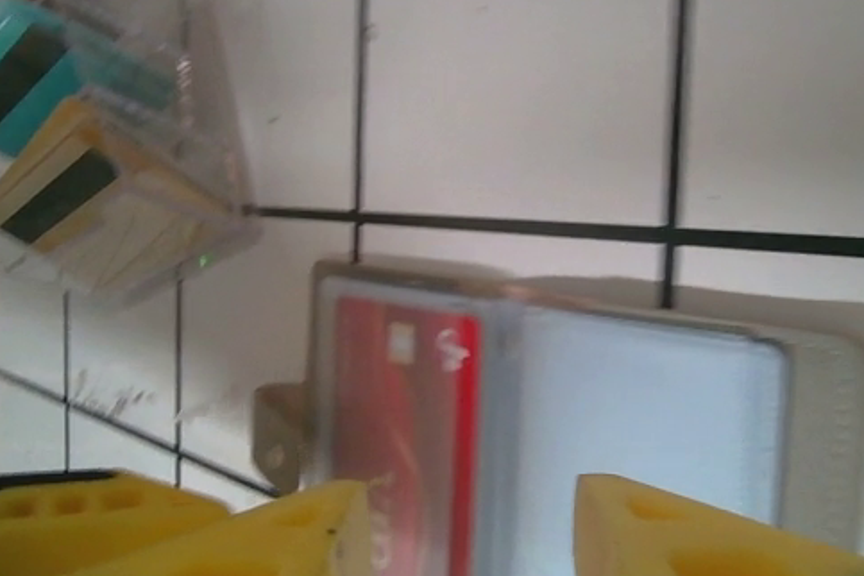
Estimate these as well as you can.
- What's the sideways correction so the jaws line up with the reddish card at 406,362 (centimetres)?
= left: 1.6
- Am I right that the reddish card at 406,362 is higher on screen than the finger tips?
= yes
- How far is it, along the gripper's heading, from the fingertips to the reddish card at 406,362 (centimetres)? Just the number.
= 9.3
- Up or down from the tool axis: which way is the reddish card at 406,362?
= down
